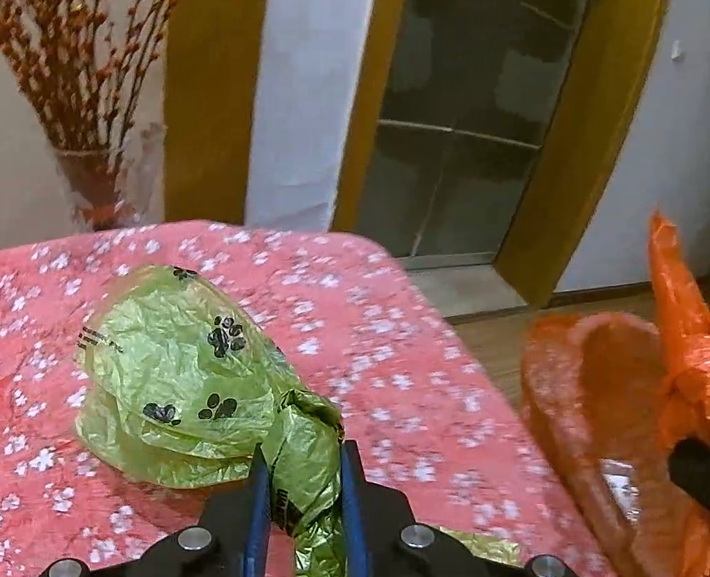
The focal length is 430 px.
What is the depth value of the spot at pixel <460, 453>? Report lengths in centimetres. That's 20.6cm.
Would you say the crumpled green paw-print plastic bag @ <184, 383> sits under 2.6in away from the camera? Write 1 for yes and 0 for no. 0
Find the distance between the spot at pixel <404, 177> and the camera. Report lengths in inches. 53.4in, roughly.
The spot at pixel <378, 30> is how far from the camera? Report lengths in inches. About 28.0in.
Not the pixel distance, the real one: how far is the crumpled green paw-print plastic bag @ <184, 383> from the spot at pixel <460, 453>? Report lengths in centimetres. 14.5cm
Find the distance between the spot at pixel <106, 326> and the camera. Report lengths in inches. I'd estimate 5.8in.
